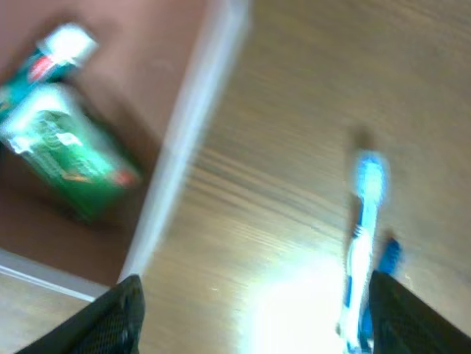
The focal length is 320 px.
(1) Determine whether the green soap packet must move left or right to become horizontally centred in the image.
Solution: Right.
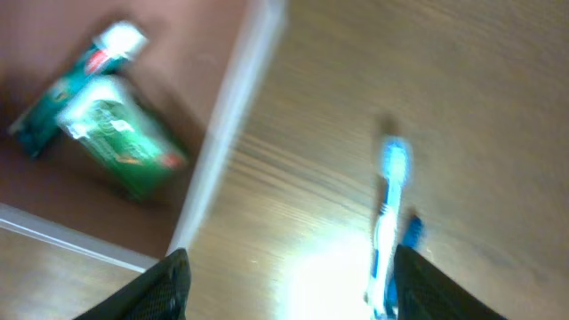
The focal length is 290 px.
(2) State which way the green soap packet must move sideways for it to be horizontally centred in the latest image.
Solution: Right.
